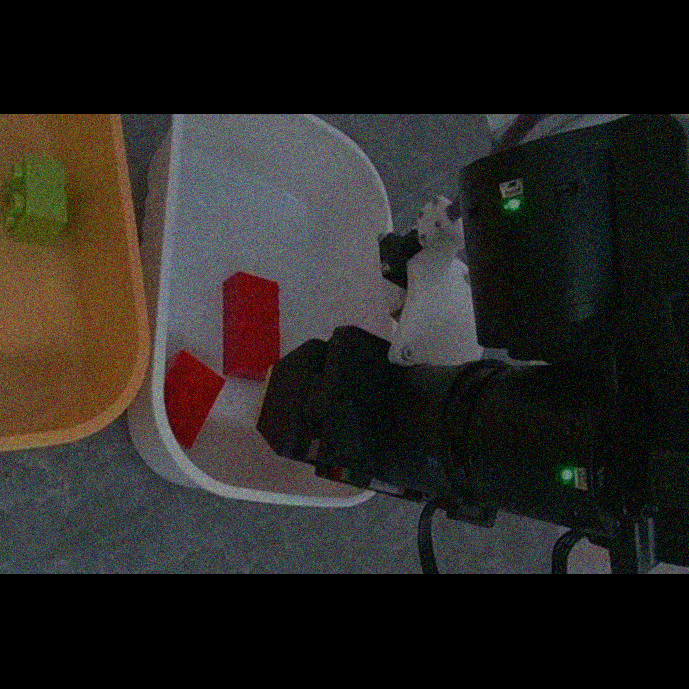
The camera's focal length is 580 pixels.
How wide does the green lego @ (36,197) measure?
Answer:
Close to 1.2 inches.
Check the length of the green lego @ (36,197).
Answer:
It's 1.7 inches long.
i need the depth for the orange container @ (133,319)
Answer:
10.4 inches.
